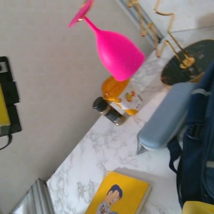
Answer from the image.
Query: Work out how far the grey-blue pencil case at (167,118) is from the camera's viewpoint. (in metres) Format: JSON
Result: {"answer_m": 0.455}
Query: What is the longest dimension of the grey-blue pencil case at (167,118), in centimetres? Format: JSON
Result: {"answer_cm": 17.6}
